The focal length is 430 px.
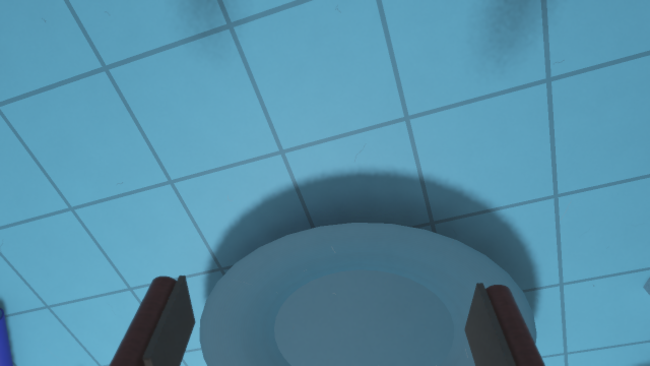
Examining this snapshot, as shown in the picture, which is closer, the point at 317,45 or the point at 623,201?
the point at 317,45

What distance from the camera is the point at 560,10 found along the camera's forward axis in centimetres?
15.4

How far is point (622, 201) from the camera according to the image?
19.3 centimetres

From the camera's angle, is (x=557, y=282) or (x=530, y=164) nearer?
(x=530, y=164)

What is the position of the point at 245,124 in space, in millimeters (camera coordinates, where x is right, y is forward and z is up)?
(-34, 183, 25)

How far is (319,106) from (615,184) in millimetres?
134

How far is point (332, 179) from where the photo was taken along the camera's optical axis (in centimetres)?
19.5

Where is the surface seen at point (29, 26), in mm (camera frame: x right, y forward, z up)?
(-114, 167, 60)

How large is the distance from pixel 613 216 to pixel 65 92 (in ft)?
0.81

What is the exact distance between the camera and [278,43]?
0.17 metres

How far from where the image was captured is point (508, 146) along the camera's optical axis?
0.18 metres

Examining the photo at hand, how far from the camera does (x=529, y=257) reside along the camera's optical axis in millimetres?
212

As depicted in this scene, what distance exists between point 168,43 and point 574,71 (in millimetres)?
157

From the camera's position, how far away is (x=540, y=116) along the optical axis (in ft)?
0.57

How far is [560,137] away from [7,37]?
226 mm

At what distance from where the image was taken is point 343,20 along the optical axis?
0.16 metres

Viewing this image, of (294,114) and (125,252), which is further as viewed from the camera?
(125,252)

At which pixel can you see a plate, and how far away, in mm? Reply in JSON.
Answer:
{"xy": [350, 300], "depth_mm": 228}
